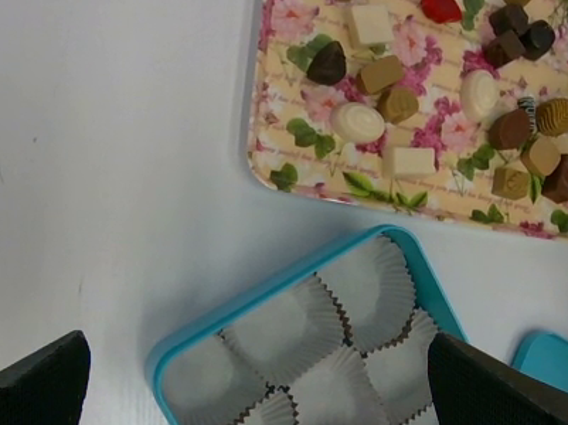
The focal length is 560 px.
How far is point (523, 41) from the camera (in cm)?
42.6
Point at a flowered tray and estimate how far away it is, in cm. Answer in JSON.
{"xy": [284, 172], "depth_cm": 37.6}
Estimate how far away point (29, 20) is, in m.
0.332
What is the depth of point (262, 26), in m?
0.370
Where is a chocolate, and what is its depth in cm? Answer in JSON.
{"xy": [381, 74], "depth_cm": 37.8}
